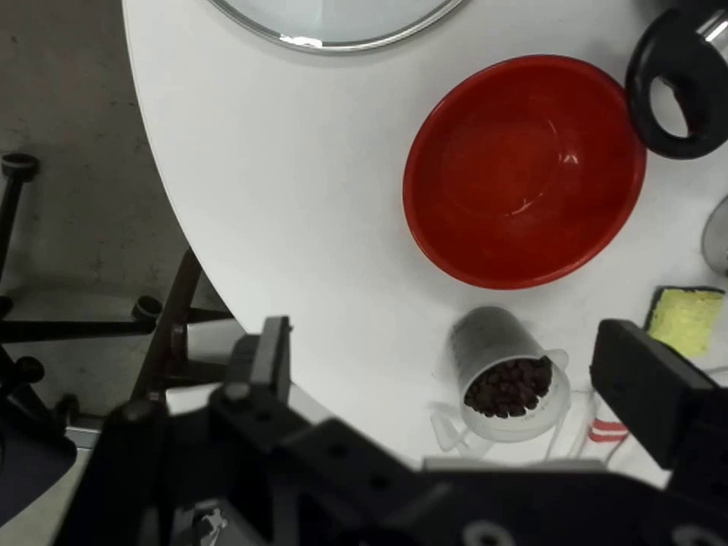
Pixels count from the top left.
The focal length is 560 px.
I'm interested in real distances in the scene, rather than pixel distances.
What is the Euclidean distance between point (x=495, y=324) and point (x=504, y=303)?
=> Somewhere around 0.035 meters.
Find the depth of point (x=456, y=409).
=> Close to 0.547 meters.
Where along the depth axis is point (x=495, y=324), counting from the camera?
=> About 0.463 meters.
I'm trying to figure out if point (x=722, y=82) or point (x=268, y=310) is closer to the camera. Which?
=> Point (x=722, y=82).
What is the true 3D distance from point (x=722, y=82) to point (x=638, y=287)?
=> 0.207 meters
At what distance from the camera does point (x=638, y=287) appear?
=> It's about 0.488 meters away.
